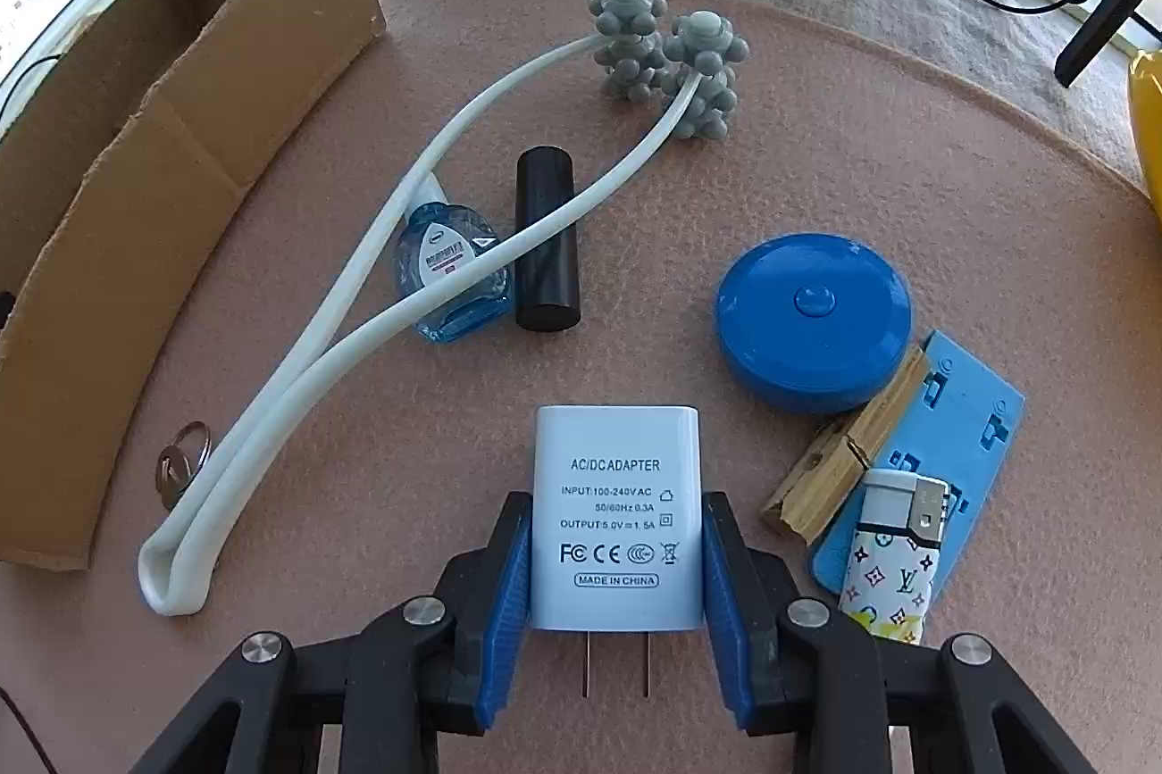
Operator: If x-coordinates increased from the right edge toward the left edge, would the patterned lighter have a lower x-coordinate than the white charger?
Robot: Yes.
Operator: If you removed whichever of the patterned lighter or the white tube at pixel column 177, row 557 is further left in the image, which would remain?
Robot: The patterned lighter.
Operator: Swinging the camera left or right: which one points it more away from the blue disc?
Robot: Left.
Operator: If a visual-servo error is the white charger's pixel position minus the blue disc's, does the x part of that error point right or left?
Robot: Left.
